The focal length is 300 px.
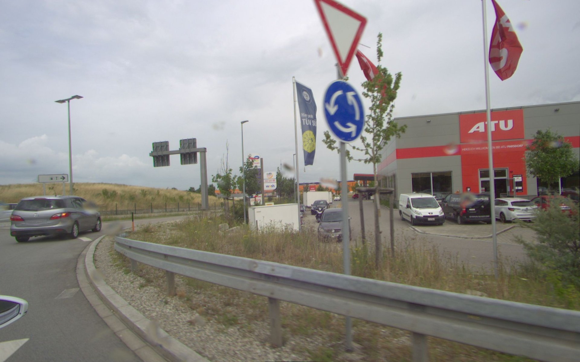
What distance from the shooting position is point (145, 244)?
866 cm

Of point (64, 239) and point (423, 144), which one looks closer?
point (64, 239)

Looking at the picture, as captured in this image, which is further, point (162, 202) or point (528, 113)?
point (162, 202)

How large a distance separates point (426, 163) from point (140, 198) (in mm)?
46964

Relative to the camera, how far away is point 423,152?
97.5ft

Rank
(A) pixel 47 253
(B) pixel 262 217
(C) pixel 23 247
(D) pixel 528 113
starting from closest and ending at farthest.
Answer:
(A) pixel 47 253
(C) pixel 23 247
(B) pixel 262 217
(D) pixel 528 113

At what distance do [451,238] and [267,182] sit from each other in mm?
20219

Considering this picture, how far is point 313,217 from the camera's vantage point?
96.9 ft

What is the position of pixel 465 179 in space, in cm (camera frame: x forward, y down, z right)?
(2889, -63, 1710)

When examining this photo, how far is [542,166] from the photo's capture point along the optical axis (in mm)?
16147

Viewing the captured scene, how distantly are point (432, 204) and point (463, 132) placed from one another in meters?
13.2

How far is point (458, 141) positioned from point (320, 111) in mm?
31314

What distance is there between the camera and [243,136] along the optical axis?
77.1 ft

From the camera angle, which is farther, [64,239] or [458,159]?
[458,159]

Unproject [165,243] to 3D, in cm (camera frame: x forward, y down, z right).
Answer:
(922, 172, -387)

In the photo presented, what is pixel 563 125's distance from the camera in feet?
89.4

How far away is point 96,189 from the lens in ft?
166

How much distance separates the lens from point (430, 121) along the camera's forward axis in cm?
2956

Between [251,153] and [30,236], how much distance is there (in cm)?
2263

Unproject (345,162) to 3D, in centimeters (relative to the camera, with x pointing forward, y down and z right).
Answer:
(1030, -82, 190)

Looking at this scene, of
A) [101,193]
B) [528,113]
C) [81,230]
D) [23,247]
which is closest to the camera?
[23,247]

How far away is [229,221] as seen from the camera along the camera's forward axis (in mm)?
19410

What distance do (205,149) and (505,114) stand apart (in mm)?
31477
